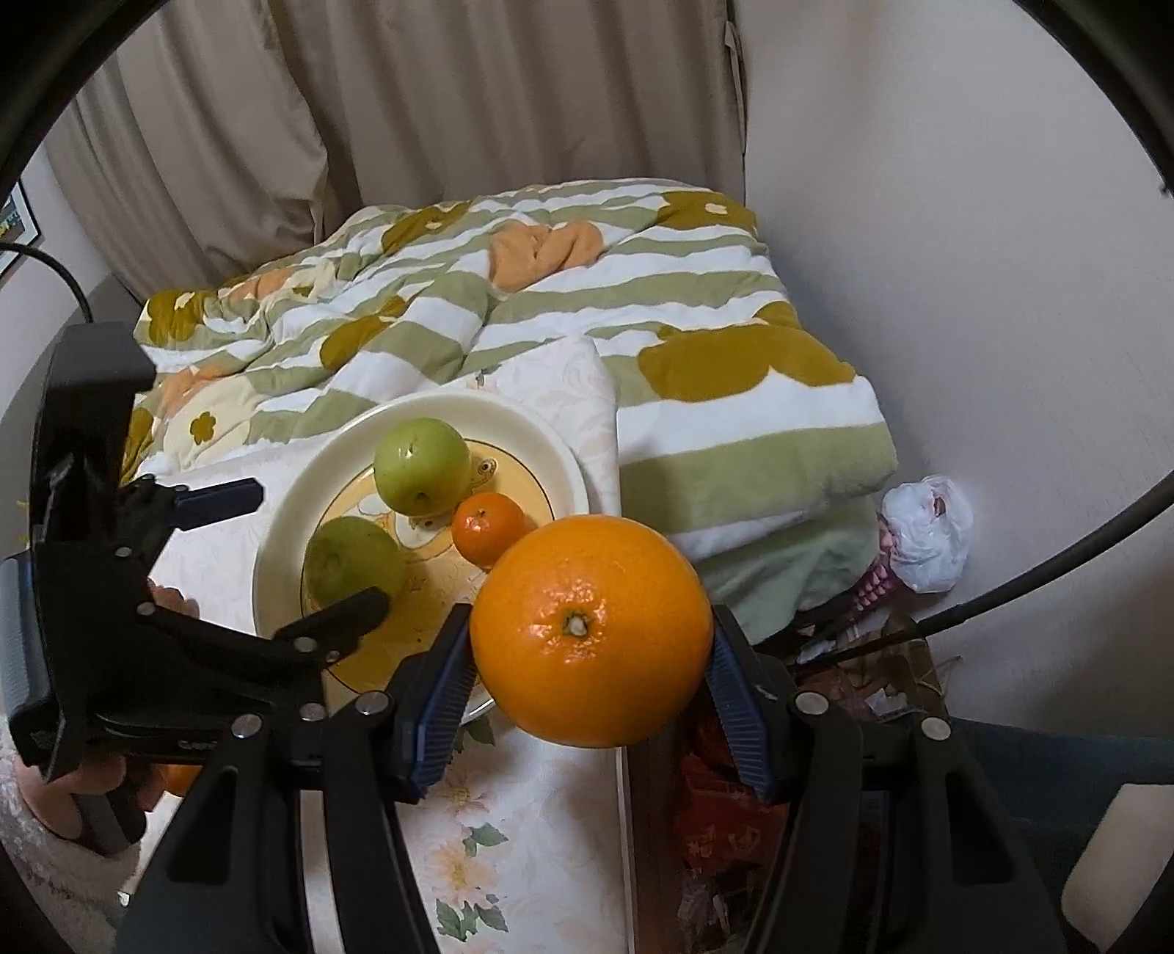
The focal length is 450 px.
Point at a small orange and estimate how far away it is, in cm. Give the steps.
Pixel: (486, 525)
Edges: (459, 551), (512, 500)
Size in pixels = √((512 − 459)² + (551 − 500)²) = 74 px
Real size ≈ 3.7 cm
Depth = focal length × real size / size in pixels = 450 × 3.7 / 74 = 22.5 cm
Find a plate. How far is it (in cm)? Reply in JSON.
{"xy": [523, 459], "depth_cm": 25.5}
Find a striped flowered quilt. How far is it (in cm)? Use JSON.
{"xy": [743, 425], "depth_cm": 39.2}
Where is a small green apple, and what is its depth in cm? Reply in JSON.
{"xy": [422, 459], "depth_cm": 21.4}
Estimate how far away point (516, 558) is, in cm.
10.2
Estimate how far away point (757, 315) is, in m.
0.525
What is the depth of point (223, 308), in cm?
74.8
